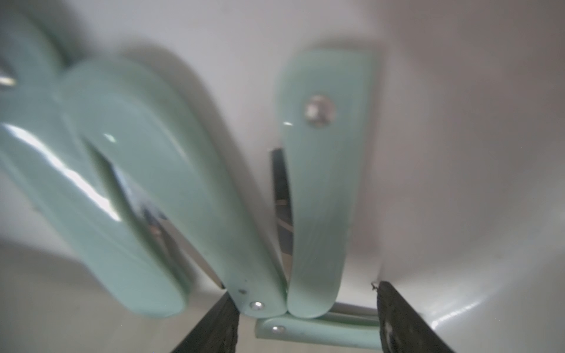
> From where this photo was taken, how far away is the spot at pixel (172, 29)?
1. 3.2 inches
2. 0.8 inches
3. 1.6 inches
3
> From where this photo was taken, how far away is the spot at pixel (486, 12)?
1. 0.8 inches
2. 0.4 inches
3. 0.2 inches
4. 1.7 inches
4
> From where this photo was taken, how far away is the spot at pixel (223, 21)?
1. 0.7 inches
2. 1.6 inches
2
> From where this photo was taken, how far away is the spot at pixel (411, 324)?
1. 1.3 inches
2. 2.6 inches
2
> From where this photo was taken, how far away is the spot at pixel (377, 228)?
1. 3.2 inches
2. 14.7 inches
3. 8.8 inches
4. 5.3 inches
1
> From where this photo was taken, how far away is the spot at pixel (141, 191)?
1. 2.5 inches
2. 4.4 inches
1
